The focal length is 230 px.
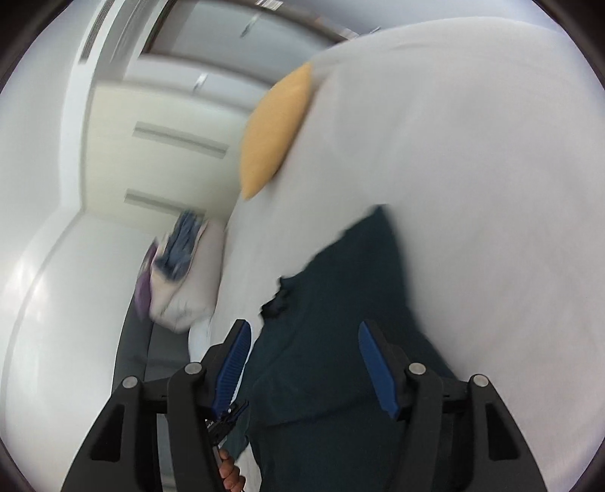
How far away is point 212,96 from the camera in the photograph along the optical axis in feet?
6.28

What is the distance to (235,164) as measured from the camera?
2.22m

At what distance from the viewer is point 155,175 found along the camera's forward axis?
2023mm

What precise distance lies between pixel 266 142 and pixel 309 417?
0.65 metres

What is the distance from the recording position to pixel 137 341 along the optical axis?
1.39m

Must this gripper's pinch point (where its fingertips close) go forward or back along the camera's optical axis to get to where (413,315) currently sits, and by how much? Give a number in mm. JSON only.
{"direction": "forward", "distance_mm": 28}

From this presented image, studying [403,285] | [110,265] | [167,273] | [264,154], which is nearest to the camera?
[403,285]

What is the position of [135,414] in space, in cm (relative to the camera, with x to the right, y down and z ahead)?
(-5.4, 5.0, 5.0)

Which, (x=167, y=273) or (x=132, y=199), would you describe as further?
(x=132, y=199)

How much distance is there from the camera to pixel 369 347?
103 millimetres

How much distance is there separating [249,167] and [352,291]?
52.8cm

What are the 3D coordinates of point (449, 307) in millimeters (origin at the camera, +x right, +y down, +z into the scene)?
(98, 30, 130)

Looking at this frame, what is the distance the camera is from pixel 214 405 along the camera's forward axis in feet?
0.21

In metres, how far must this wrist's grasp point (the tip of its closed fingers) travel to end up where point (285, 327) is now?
0.25

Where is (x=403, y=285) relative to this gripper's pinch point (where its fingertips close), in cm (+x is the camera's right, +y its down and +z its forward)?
(8.0, -1.7, 4.4)

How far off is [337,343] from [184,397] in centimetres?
19.1

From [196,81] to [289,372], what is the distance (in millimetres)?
3035

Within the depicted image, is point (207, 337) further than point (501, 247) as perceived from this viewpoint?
Yes

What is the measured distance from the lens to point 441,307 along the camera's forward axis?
0.446 ft

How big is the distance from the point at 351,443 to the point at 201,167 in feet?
8.24

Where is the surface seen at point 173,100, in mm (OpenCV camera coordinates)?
(-1234, -1556, 1621)

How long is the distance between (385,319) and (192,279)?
4.178 feet

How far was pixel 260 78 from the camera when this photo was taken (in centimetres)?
233.3

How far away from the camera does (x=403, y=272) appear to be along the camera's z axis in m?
0.18

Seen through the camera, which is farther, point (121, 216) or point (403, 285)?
point (121, 216)

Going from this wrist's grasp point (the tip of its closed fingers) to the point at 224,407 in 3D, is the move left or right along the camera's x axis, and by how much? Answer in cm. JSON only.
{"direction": "left", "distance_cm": 3.0}

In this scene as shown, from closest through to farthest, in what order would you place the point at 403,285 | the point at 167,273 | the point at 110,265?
the point at 403,285 < the point at 167,273 < the point at 110,265
